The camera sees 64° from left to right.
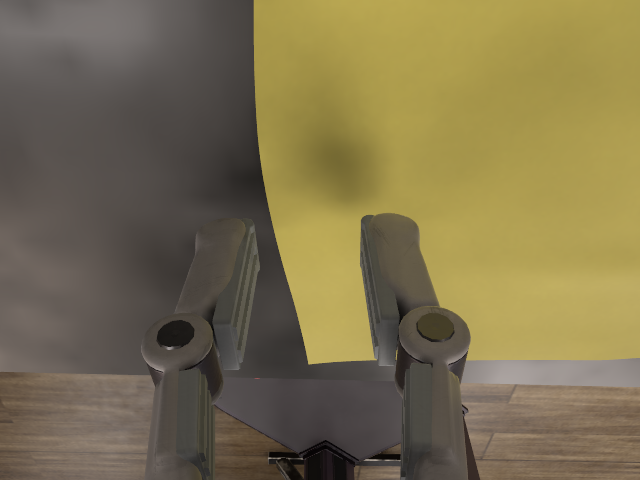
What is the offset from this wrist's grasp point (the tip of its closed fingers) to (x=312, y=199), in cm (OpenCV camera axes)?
(0.1, -1.8, 1.8)

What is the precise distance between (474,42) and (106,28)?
0.080 m

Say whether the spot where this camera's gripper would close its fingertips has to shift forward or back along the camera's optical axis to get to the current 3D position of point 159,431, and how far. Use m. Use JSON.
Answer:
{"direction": "back", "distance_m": 0.040}

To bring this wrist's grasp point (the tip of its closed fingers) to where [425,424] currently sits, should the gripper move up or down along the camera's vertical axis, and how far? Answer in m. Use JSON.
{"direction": "down", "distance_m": 0.021}

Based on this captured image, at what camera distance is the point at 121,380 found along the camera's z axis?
1631 millimetres

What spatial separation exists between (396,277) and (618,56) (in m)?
0.071

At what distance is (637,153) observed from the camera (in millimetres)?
130

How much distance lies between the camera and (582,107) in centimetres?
12.2

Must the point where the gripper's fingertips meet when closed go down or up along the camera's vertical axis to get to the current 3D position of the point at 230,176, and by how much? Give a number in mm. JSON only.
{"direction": "up", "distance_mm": 23}

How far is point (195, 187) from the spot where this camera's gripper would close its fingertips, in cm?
4.0

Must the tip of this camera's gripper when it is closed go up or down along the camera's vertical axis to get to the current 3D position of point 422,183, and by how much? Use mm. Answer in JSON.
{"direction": "up", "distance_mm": 22}

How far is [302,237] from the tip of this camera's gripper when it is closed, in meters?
0.026

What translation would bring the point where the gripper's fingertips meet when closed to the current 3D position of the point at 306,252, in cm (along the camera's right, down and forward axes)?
(-0.1, -0.3, 2.8)

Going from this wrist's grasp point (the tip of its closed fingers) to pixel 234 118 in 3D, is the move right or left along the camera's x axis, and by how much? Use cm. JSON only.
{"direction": "left", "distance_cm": 1.8}

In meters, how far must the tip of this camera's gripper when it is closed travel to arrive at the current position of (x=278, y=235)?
0.027

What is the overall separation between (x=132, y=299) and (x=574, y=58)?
5.40 inches

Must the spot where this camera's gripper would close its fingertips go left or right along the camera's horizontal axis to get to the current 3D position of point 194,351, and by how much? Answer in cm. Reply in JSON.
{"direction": "left", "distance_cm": 1.9}

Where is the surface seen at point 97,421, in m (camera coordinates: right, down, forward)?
(-0.762, 0.621, 1.768)

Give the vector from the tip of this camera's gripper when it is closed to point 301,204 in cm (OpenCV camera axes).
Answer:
(-0.2, -1.6, 1.8)

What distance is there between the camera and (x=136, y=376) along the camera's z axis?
1619mm
